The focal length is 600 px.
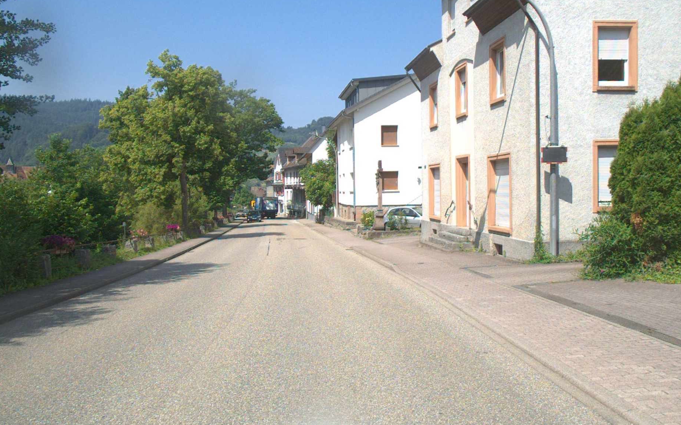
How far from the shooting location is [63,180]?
49.3 metres

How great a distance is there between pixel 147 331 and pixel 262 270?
24.4 ft

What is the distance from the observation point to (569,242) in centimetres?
1568

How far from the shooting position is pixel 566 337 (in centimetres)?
693

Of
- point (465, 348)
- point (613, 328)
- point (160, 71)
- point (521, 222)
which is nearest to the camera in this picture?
point (465, 348)

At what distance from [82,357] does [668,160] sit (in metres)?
9.99

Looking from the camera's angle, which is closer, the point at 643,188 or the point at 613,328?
the point at 613,328

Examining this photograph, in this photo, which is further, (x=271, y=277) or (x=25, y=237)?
(x=271, y=277)

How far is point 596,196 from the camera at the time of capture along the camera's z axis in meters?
15.7

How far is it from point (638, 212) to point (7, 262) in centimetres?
1201

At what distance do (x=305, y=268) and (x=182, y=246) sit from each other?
1287 cm

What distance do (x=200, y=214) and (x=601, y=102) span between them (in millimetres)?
34300

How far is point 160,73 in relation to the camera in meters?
34.1

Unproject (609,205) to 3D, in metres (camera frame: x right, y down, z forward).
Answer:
(5.45, -0.13, 12.02)

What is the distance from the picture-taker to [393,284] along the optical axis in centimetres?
1268

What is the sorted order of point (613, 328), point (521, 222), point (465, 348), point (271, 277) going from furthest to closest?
1. point (521, 222)
2. point (271, 277)
3. point (613, 328)
4. point (465, 348)

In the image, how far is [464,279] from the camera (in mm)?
12770

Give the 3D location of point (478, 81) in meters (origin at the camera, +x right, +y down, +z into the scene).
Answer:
(4.48, -4.05, 19.27)

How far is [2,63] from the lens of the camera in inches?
492

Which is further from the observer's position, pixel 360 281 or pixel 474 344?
pixel 360 281

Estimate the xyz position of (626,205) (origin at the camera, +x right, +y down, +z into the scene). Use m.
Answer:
(5.49, -0.13, 11.40)

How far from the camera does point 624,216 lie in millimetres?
11710

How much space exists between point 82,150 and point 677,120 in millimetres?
52845
